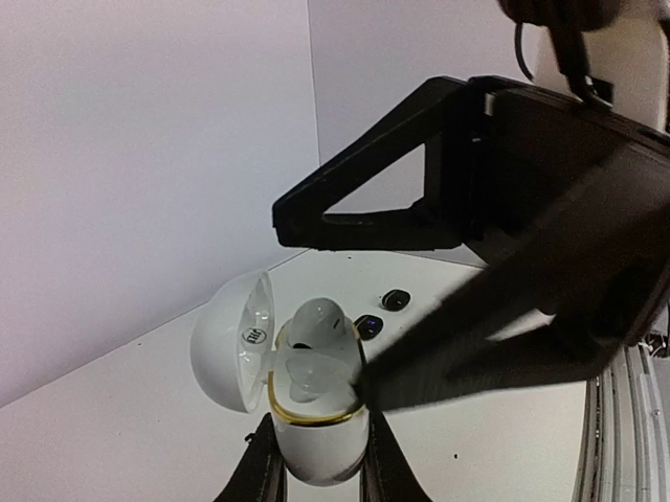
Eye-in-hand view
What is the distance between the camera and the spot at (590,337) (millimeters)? 75
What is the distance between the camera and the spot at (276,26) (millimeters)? 762
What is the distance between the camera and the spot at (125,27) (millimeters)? 479
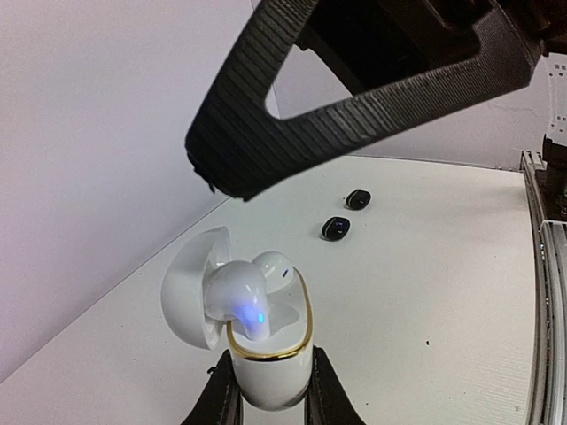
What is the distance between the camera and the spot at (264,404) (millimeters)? 71
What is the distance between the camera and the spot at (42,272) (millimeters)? 453
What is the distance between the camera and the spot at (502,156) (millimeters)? 623
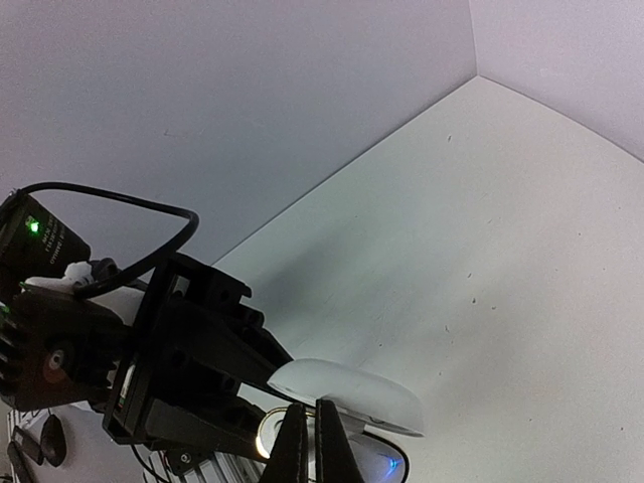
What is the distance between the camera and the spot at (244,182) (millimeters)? 505
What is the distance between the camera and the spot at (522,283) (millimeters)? 368
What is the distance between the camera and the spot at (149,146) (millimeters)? 397
